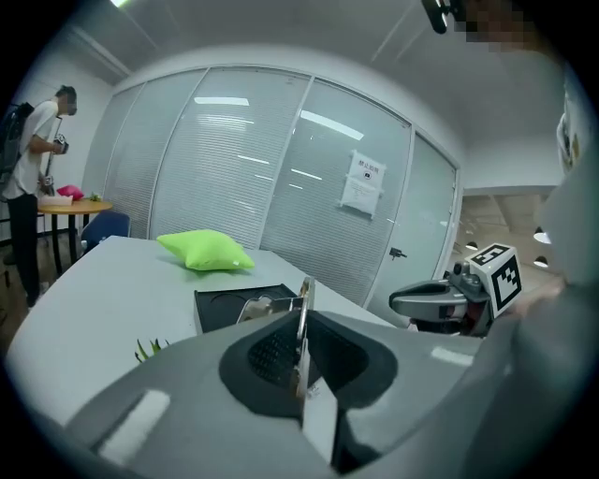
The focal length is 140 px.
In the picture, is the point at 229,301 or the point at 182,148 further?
the point at 182,148

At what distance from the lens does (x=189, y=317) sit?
252mm

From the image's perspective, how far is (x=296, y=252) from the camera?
1.08m

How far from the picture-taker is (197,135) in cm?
83.7

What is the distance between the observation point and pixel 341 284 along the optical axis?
1.16 metres

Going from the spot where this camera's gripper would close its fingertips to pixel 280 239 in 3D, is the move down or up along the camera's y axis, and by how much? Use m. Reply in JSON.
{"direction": "up", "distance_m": 0.062}

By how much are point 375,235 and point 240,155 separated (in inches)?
49.46

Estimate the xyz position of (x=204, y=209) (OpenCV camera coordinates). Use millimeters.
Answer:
(-731, -246, 948)

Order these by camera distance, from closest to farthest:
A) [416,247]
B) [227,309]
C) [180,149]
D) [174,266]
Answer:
[227,309], [174,266], [180,149], [416,247]

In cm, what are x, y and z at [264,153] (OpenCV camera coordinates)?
(-26.3, -64.5, 92.8)

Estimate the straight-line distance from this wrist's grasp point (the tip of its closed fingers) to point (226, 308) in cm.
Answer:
22.7

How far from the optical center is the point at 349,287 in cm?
117.6

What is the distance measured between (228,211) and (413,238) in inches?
65.10

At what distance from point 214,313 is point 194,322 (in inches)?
3.64

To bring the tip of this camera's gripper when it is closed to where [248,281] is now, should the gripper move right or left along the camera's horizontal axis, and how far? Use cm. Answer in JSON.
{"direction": "left", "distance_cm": 20.7}

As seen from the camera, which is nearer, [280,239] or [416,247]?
[280,239]

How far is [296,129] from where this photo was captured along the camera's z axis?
3.019 feet

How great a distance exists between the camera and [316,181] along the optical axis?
3.298 feet

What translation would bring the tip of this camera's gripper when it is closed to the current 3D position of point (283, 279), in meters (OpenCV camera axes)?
(-0.085, 0.120, 0.514)

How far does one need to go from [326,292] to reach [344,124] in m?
1.26

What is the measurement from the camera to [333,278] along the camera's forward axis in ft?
3.76

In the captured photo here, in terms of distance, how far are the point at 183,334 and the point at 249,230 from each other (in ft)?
2.83

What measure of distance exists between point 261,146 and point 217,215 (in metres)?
0.62

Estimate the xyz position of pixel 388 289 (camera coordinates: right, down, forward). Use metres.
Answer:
(0.869, 0.475, 1.212)

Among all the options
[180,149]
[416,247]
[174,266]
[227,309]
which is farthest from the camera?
[416,247]

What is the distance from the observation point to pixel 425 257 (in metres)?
1.21

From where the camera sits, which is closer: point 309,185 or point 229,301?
point 229,301
